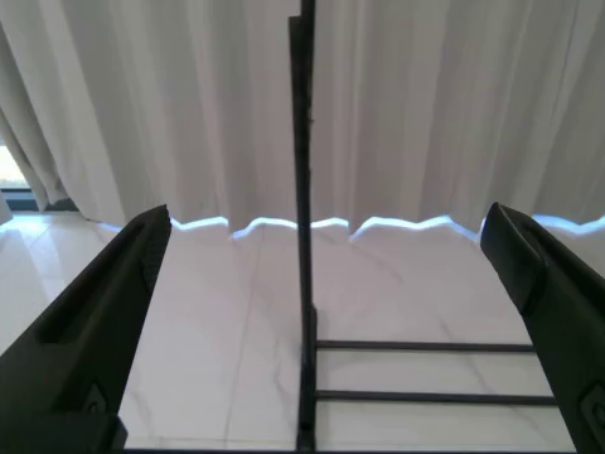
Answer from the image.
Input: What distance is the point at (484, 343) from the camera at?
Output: About 1.027 metres.
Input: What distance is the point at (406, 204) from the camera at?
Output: About 1.444 metres.
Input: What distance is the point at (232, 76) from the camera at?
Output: About 1.214 metres.
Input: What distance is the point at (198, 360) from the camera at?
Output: About 0.995 metres.
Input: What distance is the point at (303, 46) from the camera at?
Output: About 0.515 metres.
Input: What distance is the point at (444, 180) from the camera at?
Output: About 1.401 metres.
